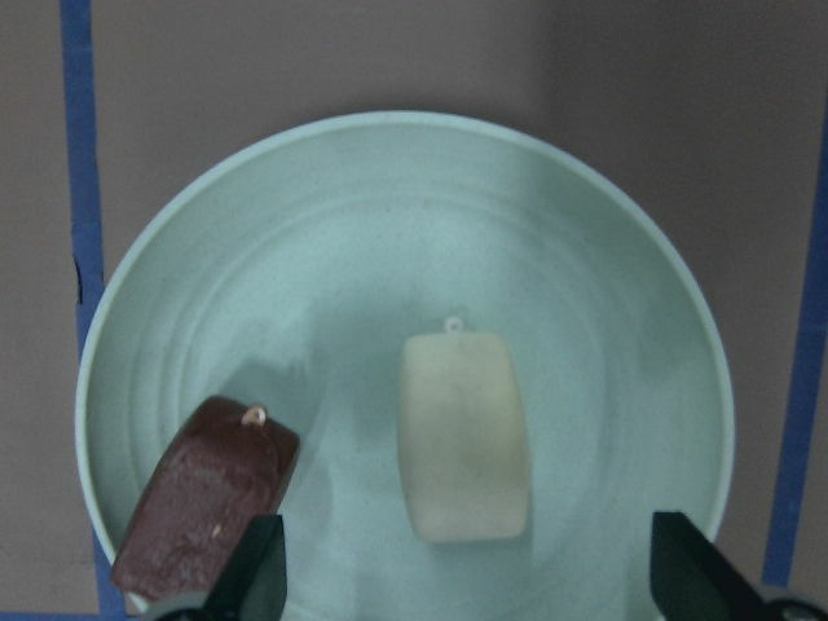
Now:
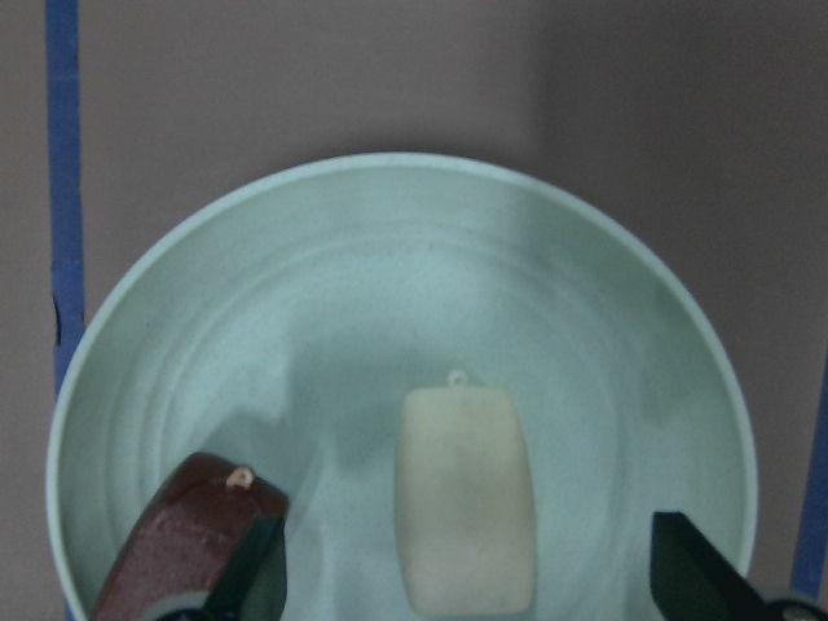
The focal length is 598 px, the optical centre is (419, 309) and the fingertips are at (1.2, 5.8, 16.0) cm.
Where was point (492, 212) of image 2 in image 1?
[483, 168]
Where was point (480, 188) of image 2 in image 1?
[471, 144]
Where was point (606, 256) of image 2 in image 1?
[591, 208]
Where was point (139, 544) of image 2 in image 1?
[163, 475]
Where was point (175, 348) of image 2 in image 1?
[189, 303]
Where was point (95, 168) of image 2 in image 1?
[109, 135]
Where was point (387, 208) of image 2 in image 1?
[384, 166]
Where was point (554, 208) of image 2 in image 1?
[541, 162]
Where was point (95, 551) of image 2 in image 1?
[120, 493]
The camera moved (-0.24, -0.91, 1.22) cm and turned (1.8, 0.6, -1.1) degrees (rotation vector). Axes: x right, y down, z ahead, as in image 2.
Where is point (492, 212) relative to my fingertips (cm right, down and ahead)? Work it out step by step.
In image 1: (483, 168)
Lens distortion: small
Corrected for the turn = (483, 168) rotated by (-1.8, -0.6, 1.1) degrees = (479, 189)
Shift in y = 189 − 212 = -23 px
Pixels from centre = 189 − 309 = -120 px
Depth = (focal length × move down − pixels from centre × move ahead) / shift = (598 × (-0.91) − (-120) × 1.22) / (-23) = (-544.18 − (-146.4)) / (-23) = -397.78 / (-23) = 17.3 cm
Right of the camera = (x − centre x) × depth / focal length = (492 − 419) × 17.3 / 598 = 2.1 cm
Down from the camera = (y − centre y) × depth / focal length = (212 − 309) × 17.3 / 598 = -2.8 cm
From the fingertips = (right, down, depth) − fingertips = (2.1, -2.8, 17.3) − (1.2, 5.8, 16.0) = (0.9, -8.6, 1.3) cm
Would the fingertips close on that exact spot? no
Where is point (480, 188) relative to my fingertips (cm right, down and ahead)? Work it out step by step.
In image 1: (471, 144)
Lens distortion: small
Corrected for the turn = (471, 144) rotated by (-1.8, -0.6, 1.1) degrees = (467, 165)
Shift in y = 165 − 188 = -23 px
Pixels from centre = 165 − 309 = -144 px
Depth = (focal length × move down − pixels from centre × move ahead) / shift = (598 × (-0.91) − (-144) × 1.22) / (-23) = (-544.18 − (-175.68)) / (-23) = -368.5 / (-23) = 16.0 cm
Right of the camera = (x − centre x) × depth / focal length = (480 − 419) × 16.0 / 598 = 1.6 cm
Down from the camera = (y − centre y) × depth / focal length = (188 − 309) × 16.0 / 598 = -3.2 cm
From the fingertips = (right, down, depth) − fingertips = (1.6, -3.2, 16.0) − (1.2, 5.8, 16.0) = (0.4, -9.0, 0.0) cm
Would the fingertips close on that exact spot? no
